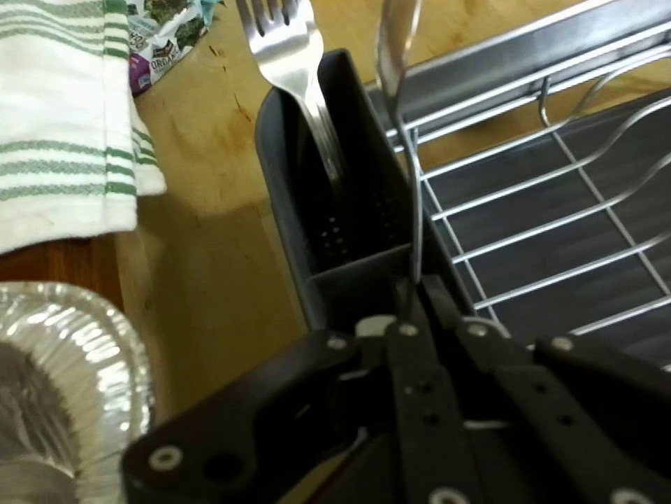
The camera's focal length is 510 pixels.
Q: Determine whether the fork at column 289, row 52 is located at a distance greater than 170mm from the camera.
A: yes
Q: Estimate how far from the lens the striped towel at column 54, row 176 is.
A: 231mm
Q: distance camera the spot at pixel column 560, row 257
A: 294mm
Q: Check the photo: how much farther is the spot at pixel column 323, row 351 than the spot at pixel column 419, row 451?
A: 38mm
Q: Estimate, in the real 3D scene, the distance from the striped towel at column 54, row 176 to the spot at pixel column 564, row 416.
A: 229mm
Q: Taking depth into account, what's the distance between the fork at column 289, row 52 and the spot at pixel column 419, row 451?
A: 188mm
